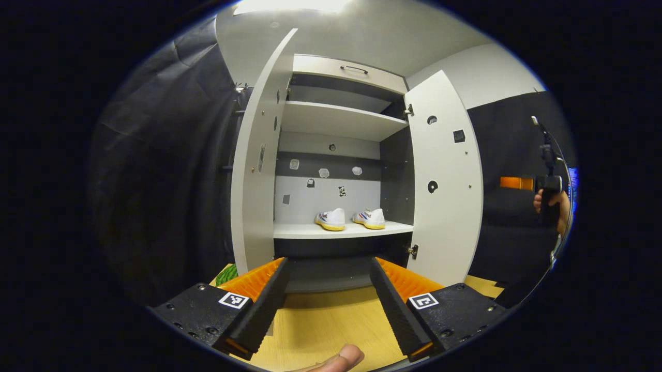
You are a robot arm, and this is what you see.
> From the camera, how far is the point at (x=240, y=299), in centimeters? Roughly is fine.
I'd say 6 centimeters.
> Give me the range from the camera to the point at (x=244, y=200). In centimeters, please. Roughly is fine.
Looks like 17 centimeters.
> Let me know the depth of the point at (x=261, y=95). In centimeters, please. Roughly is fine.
Close to 18 centimeters.
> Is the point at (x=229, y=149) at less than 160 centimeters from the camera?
yes
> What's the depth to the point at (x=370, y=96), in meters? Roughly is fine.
The depth is 0.62 meters.
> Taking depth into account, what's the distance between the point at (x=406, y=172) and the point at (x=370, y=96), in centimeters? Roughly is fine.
approx 41 centimeters
